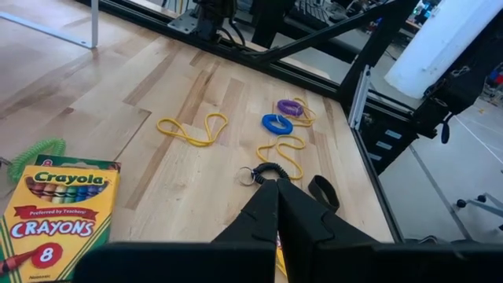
- Which way should the crayon box at 59,212 slide to reach the farther side edge of the photo, right or left?
= right
- Coming at the green coil at 36,153 from the side nearest the gripper: is that from the right or left in the image?
= right
